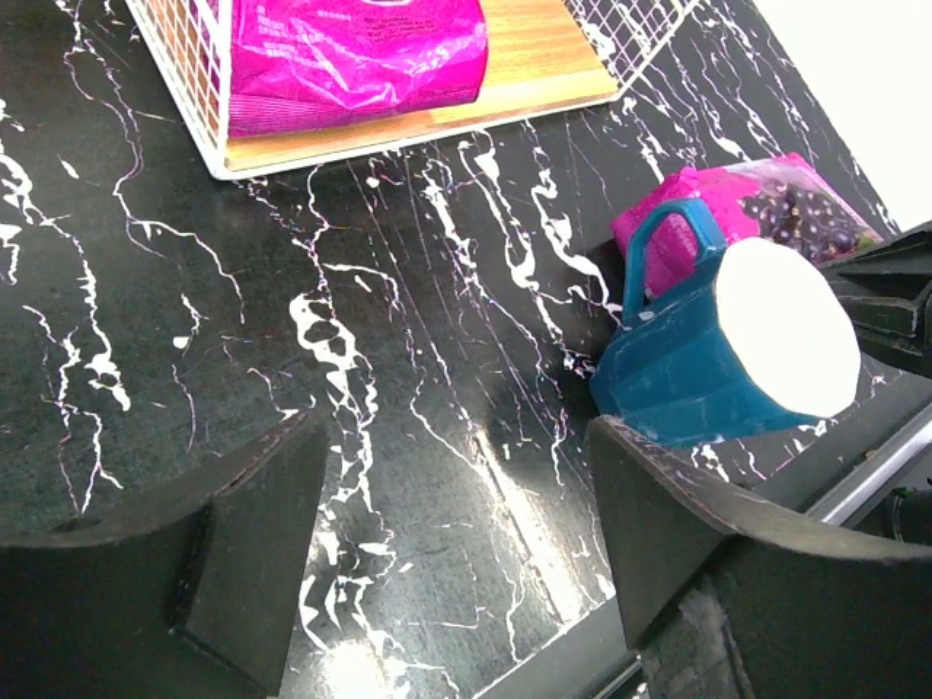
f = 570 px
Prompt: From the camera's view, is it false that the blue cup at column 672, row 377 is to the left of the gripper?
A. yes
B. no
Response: A. yes

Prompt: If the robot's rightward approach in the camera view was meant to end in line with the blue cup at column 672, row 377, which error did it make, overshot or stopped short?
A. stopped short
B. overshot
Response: A. stopped short

